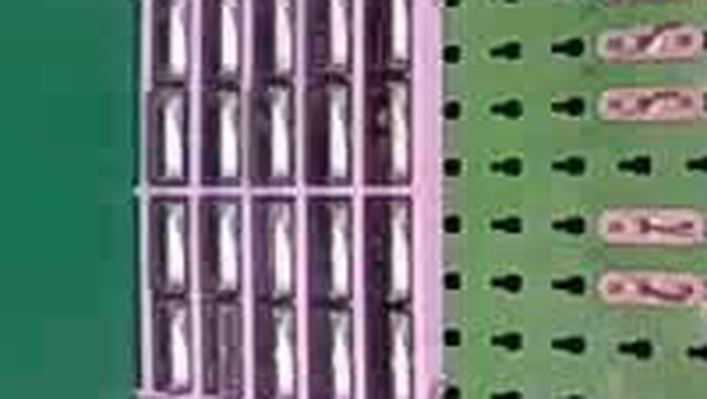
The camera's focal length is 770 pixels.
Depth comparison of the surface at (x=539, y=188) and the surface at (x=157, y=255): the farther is the surface at (x=539, y=188).
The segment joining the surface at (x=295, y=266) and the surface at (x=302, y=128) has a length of 0.100 metres.
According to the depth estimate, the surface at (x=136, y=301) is 0.588 metres from the camera.
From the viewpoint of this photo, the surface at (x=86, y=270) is 0.521 metres away.
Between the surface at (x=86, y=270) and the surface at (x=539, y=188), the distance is 0.379 metres.
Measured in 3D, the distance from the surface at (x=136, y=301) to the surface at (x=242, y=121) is 0.167 metres.
